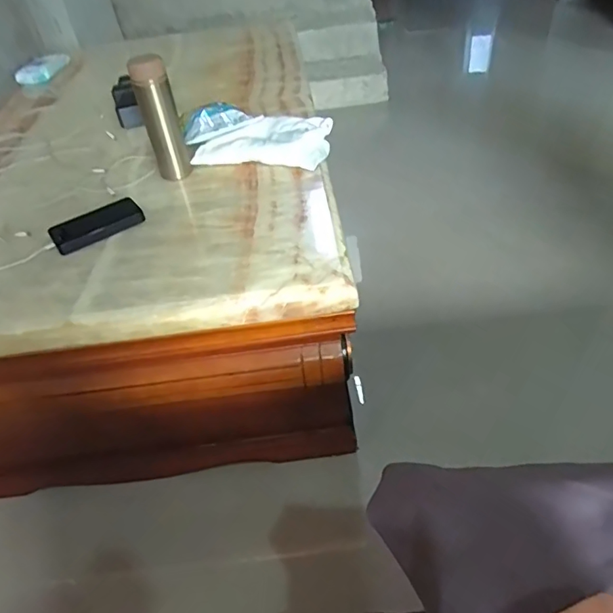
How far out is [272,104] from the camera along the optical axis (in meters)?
1.340

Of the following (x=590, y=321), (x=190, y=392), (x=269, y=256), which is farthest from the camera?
(x=590, y=321)

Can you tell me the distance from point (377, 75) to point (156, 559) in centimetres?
246.6

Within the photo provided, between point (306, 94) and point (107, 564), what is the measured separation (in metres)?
1.246

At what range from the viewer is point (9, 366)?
31.93 inches

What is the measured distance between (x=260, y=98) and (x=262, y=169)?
1.419ft

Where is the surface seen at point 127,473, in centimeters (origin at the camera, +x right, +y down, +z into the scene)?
(-39.5, 36.9, 111.0)

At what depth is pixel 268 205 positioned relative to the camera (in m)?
0.941

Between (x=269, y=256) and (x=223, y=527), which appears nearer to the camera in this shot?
(x=269, y=256)

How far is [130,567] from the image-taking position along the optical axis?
105.2 cm

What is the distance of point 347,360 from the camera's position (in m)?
0.871

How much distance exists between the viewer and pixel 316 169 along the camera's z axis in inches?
40.76

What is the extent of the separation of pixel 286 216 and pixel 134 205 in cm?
29.4

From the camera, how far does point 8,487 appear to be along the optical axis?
3.550ft

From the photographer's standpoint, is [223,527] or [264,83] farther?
[264,83]

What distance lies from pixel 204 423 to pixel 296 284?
47.2 cm

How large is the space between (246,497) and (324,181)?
0.691 meters

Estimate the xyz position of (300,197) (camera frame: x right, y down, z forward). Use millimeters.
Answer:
(-12, -209, 959)

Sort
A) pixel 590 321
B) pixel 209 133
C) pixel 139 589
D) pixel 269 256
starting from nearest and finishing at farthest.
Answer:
pixel 269 256
pixel 139 589
pixel 209 133
pixel 590 321

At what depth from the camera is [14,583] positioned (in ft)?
3.395

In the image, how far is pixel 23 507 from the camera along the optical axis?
110.1 cm

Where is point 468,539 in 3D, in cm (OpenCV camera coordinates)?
(13.5, 19.4, 41.8)

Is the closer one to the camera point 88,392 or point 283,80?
point 88,392
